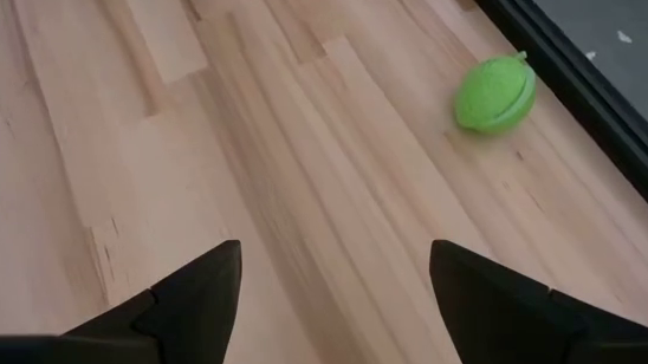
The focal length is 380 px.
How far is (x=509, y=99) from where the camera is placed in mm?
285

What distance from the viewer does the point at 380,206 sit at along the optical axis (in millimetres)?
287

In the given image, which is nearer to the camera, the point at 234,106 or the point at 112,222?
the point at 112,222

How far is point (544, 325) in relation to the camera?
6.5 cm

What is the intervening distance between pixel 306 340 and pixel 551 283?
17.6 cm

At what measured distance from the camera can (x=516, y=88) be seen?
0.288m

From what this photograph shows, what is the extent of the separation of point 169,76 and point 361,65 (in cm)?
16.3

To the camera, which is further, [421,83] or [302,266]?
[421,83]

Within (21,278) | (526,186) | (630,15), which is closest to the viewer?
(21,278)

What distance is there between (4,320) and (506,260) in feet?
1.128

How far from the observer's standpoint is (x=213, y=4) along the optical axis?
0.352 metres

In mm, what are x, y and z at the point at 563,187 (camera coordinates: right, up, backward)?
(184, -4, -304)

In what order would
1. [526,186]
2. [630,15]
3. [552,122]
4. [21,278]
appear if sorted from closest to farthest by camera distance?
1. [21,278]
2. [526,186]
3. [552,122]
4. [630,15]

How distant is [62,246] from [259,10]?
25.6 centimetres

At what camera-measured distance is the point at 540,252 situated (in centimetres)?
28.2

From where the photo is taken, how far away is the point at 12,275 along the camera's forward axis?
0.249 m

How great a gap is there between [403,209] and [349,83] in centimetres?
11.8

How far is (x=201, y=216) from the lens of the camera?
27.4cm

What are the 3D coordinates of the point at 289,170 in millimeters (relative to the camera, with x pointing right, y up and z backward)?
(-27, 8, -293)

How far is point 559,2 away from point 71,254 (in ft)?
6.034

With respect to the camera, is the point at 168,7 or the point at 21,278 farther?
the point at 168,7

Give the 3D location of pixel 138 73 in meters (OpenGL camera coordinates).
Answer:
(-0.156, 0.091, -0.318)

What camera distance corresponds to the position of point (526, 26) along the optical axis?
0.343 m
